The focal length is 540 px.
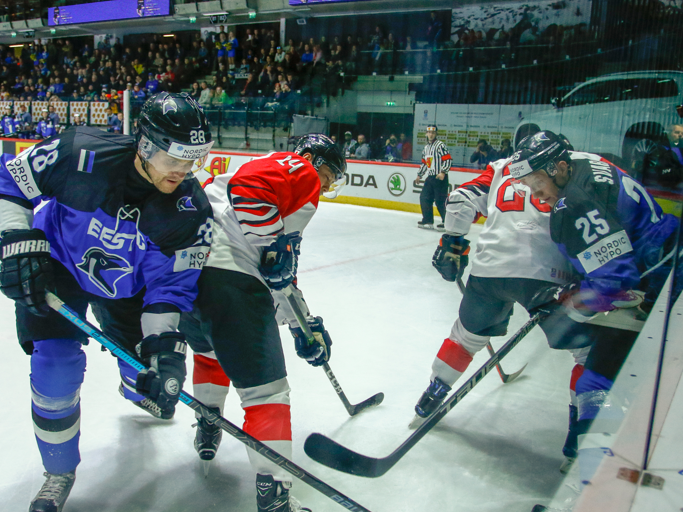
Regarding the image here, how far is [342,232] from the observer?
231 inches

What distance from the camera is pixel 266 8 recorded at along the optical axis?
1215 cm

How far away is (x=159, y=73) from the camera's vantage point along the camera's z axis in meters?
13.2

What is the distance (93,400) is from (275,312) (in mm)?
992

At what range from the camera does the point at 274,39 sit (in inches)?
486

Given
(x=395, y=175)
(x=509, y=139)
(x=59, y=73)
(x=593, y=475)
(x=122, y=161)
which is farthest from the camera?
(x=59, y=73)

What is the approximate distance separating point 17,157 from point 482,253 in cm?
144

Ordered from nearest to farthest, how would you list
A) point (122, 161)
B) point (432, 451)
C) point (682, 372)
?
point (682, 372) < point (122, 161) < point (432, 451)

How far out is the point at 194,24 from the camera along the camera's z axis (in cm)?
1380

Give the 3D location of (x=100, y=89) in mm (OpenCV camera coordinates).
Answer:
(-6057, -4184, 13228)

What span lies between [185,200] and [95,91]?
1383 cm

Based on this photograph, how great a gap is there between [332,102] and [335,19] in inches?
128

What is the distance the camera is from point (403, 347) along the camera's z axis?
9.01ft

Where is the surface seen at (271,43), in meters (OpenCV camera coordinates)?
(-1.60, -4.87, 12.16)

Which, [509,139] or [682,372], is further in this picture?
[509,139]

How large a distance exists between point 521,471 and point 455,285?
2.16 m

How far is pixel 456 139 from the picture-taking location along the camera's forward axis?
610 cm

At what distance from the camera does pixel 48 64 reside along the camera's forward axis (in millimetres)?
15681

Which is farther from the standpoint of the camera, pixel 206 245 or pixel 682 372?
pixel 206 245

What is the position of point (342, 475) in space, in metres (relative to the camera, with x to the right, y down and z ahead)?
(0.00, 0.67, 1.65)

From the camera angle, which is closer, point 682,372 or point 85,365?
point 682,372

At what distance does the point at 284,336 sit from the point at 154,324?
64.7 inches

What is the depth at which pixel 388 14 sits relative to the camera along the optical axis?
9.35m
